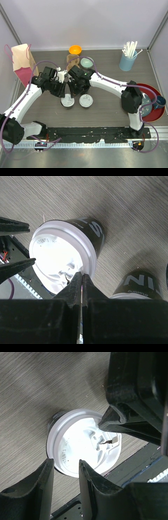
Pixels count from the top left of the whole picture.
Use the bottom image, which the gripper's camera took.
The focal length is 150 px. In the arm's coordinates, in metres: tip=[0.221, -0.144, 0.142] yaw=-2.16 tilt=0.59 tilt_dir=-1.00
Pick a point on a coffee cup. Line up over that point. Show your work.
Coffee cup: at (76, 447)
Where the gripper would land: (62, 456)
Gap right in the picture ≈ 0.018 m
Gap up in the picture ≈ 0.007 m
Picture right, in the arm's axes = (cos(yaw), sin(yaw)) = (cos(-2.16), sin(-2.16)) = (-0.556, -0.831)
Picture up, in the arm's axes = (-sin(yaw), cos(yaw)) = (0.831, -0.556)
Move = gap right * picture right + gap up * picture up = 0.018 * (-0.556, -0.831) + 0.007 * (0.831, -0.556) = (-0.004, -0.019) m
Target = tip + move = (0.221, -0.144) + (-0.004, -0.019) = (0.217, -0.163) m
Length of the move = sqrt((-0.004)^2 + (-0.019)^2) = 0.019 m
Lined up before moving (within 0.02 m)? 0.019 < 0.02, so yes
